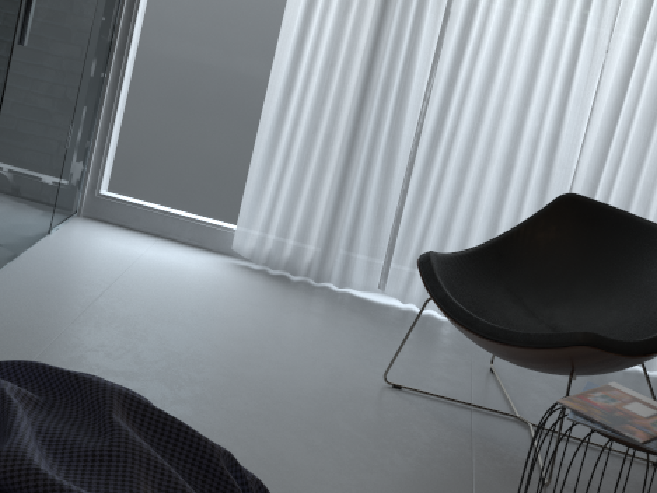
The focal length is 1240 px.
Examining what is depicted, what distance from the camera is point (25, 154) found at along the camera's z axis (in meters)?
4.19

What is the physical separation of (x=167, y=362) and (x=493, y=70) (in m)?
1.72

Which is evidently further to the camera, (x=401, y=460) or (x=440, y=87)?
(x=440, y=87)

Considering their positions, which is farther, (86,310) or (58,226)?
(58,226)

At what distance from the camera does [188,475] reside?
1977mm

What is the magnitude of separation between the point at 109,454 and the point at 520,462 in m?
2.16

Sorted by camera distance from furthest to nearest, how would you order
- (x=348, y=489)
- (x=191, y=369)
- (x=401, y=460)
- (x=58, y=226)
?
(x=58, y=226) → (x=191, y=369) → (x=401, y=460) → (x=348, y=489)

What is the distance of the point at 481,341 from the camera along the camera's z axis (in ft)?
12.4

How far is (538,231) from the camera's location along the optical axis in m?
4.32

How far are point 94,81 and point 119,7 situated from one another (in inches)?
12.7

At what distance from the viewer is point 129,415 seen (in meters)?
1.97

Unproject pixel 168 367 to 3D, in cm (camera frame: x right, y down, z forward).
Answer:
(-49, 36, 383)

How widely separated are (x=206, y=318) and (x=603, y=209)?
4.59 ft

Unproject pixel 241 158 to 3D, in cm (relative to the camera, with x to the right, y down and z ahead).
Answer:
(-35, -36, 504)

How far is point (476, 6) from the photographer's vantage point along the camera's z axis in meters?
4.65

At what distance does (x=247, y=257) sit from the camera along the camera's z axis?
197 inches

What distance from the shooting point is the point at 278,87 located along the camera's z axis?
485cm

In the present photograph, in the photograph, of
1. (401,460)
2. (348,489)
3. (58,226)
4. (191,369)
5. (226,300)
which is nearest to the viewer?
(348,489)

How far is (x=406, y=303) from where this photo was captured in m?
4.97

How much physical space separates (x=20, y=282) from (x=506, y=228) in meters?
1.87

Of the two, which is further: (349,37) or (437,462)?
(349,37)

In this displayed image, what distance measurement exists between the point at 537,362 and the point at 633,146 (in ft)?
4.53

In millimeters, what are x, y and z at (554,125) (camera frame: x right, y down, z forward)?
(853, -461, 4730)
